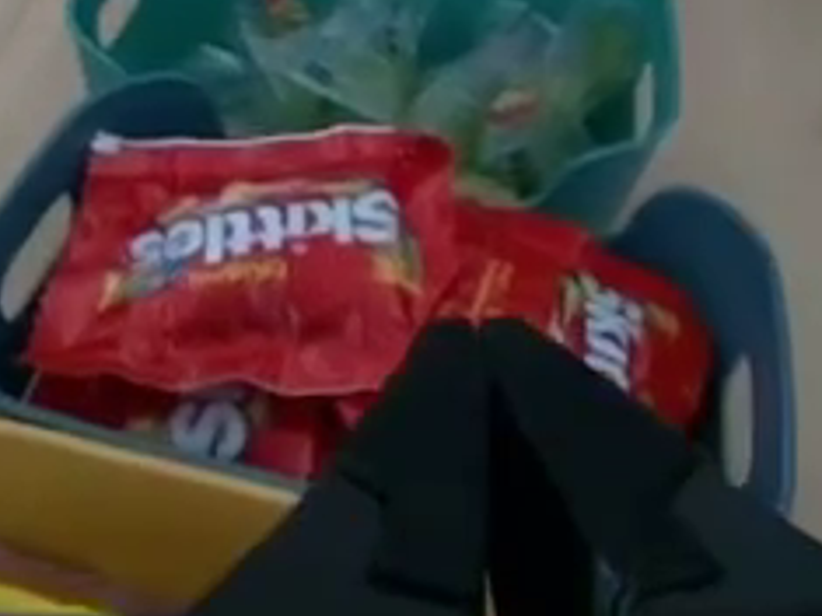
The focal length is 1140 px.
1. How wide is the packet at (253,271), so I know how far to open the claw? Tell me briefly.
The true width of the packet at (253,271) is 7.9 cm.
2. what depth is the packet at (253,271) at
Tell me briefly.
The packet at (253,271) has a depth from the camera of 21.7 cm.
